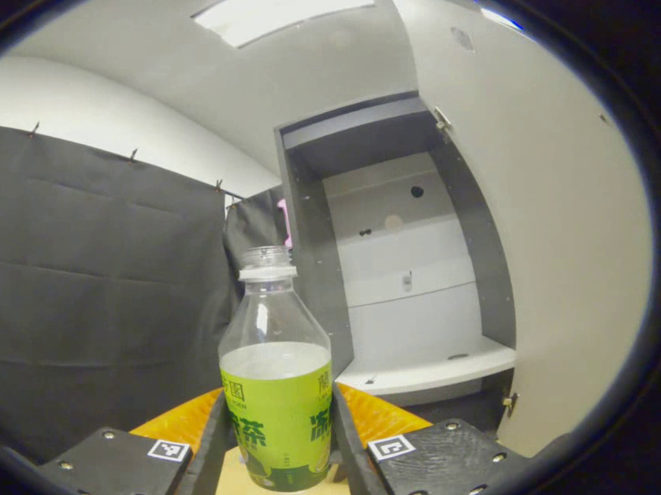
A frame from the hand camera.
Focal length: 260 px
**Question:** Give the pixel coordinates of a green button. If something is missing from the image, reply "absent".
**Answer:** absent

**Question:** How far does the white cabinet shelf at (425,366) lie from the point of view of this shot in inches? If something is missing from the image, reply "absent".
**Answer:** The camera is separated from the white cabinet shelf at (425,366) by 18.6 in.

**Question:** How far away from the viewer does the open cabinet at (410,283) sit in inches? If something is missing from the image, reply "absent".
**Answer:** Along the camera's viewing axis, the open cabinet at (410,283) is 27.0 in out.

